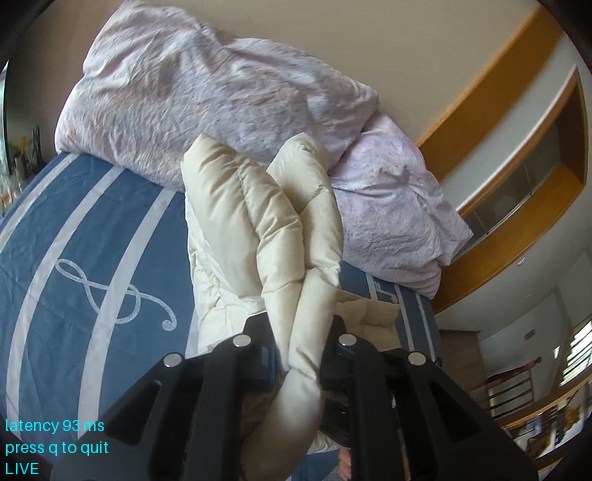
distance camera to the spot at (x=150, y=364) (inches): 8.6
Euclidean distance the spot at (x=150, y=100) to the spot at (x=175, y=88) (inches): 2.0
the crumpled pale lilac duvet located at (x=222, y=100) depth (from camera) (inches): 12.9
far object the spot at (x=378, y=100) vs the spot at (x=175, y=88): spot at (x=378, y=100)
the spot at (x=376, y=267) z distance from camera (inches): 22.9
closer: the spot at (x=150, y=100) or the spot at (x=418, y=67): spot at (x=150, y=100)
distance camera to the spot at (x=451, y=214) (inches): 22.8
